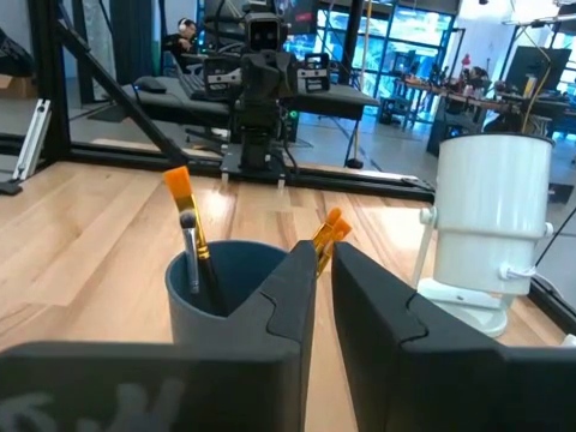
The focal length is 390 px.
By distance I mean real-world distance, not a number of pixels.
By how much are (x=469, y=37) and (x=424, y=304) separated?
5.510 m

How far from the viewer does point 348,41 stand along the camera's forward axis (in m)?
1.455

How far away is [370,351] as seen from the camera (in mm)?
74

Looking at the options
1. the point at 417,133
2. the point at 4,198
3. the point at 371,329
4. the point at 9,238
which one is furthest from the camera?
the point at 417,133

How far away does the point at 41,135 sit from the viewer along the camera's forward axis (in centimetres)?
65.3

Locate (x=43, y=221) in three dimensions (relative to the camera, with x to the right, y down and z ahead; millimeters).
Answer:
(-316, 7, 501)

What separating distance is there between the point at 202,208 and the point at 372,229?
273mm

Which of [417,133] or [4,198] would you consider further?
[417,133]

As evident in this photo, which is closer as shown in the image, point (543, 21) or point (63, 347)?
point (63, 347)

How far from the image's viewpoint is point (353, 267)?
0.088 m

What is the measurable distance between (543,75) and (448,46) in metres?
1.179

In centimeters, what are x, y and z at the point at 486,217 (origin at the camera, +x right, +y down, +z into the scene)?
(18.5, 0.2, 35.8)

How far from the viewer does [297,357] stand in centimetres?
5.3

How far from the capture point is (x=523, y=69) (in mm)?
4192

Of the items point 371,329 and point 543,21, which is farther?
point 543,21

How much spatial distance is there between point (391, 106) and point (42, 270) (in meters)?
5.255

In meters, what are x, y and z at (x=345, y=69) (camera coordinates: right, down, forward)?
(0.221, -0.568, 1.494)

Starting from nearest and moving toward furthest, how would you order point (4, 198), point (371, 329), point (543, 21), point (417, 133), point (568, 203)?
point (371, 329) → point (4, 198) → point (568, 203) → point (543, 21) → point (417, 133)

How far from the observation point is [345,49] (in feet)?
4.821

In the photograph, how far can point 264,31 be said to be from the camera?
1.821ft

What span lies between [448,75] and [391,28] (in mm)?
913

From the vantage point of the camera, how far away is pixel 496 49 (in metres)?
4.597

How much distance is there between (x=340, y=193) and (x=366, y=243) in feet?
0.690
